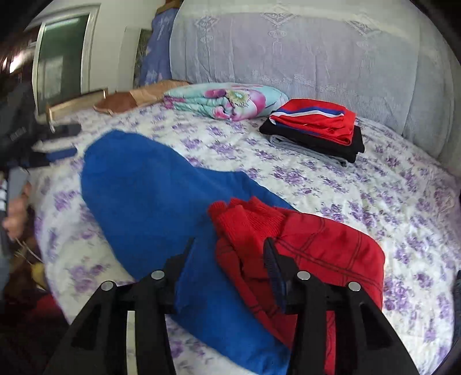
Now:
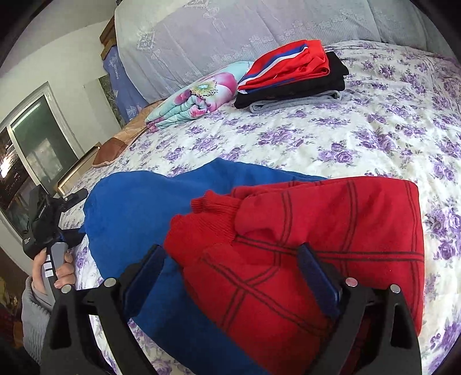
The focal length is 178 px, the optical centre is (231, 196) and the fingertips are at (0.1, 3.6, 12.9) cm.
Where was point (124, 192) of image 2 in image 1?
[139, 156]
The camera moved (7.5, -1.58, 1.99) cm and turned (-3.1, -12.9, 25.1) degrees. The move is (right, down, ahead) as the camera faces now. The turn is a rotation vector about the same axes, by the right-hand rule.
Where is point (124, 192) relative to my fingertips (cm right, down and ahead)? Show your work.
Match in image 1: (139, 156)
Lens distortion: too large to triangulate
Estimated depth ≈ 23.9 cm
Right of the camera ≈ -16.6 cm
Down from the camera ≈ -0.7 cm
From the fingertips = (right, down, depth) - fingertips = (-16.6, -0.7, 23.9) - (0.1, 3.6, 12.9) = (-16.7, -4.3, 11.0) cm
Is that point where the fingertips would close? no
